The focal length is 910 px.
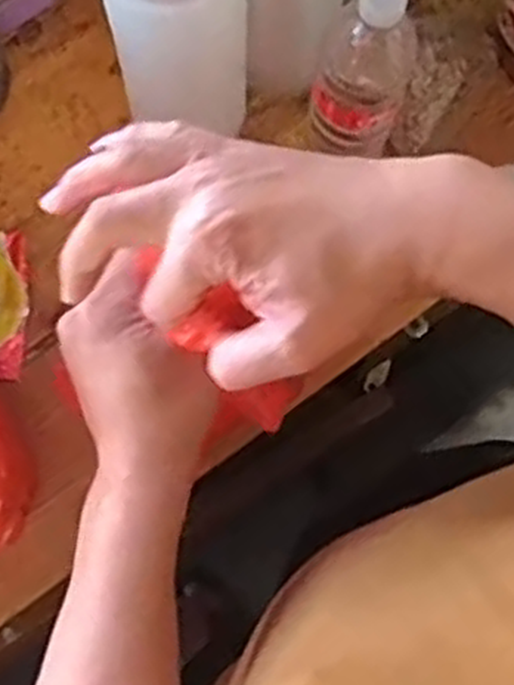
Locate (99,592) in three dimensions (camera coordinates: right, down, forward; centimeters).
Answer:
(-6.9, 10.8, 39.2)

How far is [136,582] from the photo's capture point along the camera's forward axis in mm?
400

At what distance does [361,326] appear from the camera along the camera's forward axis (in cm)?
35.7

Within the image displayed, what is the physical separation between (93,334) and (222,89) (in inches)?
12.40

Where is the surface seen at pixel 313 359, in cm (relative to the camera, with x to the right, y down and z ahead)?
(2.2, 0.7, 35.6)

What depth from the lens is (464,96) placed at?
0.71 meters

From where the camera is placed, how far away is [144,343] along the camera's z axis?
1.397ft

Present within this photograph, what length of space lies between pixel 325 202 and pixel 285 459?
1.14 metres

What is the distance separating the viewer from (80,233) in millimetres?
375

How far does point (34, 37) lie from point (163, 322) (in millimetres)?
473

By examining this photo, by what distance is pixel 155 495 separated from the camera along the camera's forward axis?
418mm

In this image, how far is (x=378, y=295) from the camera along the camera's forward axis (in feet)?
1.16

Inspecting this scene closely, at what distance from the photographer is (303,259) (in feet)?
1.15

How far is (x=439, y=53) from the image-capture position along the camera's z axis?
2.304 feet

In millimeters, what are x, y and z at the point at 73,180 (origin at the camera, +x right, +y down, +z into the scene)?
(-80, -70, 393)
